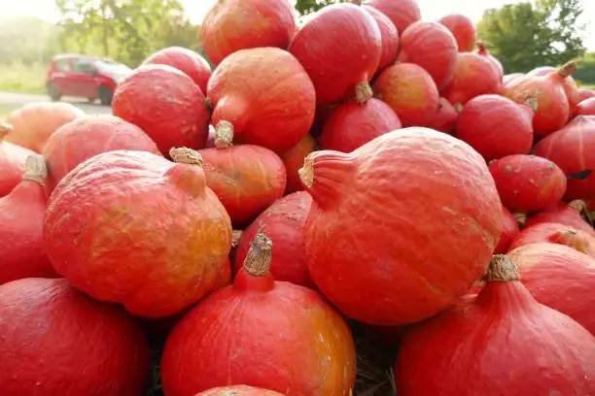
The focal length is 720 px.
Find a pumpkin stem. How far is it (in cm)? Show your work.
Pixel: (259, 256)
Edges: (254, 276), (263, 234)
Apparent size = sqrt((263 - 254)**2 + (276 - 234)**2) = 43 px
Real size ~ 3.6 cm
Distance from the camera = focal length * real size / apparent size = 720 * 3.6 / 43 = 60.3 cm
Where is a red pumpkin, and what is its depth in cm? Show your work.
Pixel: (398, 221)
Edges: (318, 285), (483, 161)
Apparent size = sqrt((483 - 318)**2 + (285 - 161)**2) = 206 px
Real size ~ 16.7 cm
Distance from the camera = focal length * real size / apparent size = 720 * 16.7 / 206 = 58.4 cm
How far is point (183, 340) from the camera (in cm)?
59.6
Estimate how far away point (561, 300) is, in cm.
62.9
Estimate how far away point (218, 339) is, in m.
0.577
